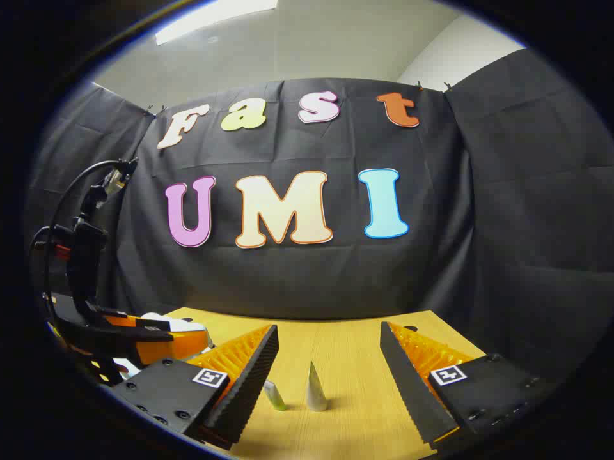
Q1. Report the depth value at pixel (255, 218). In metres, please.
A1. Approx. 0.795 m.

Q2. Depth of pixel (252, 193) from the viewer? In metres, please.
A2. Approx. 0.811 m.

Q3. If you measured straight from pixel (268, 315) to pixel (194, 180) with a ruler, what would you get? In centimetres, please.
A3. Approx. 76.4 cm.

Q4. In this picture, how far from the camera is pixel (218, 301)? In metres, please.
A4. Approx. 0.797 m.

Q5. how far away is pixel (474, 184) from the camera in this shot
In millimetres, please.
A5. Approx. 695 mm.

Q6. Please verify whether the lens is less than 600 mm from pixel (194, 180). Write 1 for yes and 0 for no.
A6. 0

